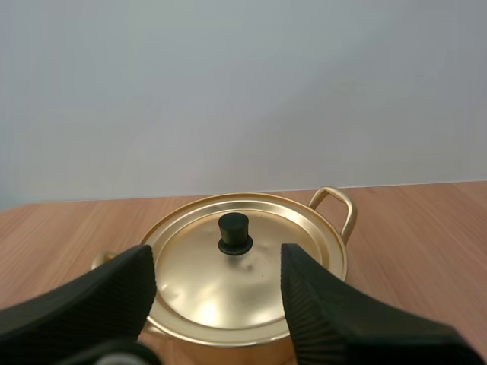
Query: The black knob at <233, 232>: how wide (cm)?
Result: 2.1 centimetres
